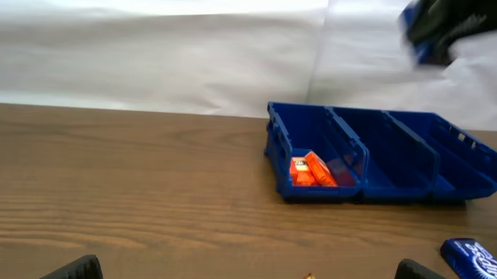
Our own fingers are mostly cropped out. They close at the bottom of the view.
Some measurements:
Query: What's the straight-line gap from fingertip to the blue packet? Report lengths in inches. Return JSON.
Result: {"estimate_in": 12.7}
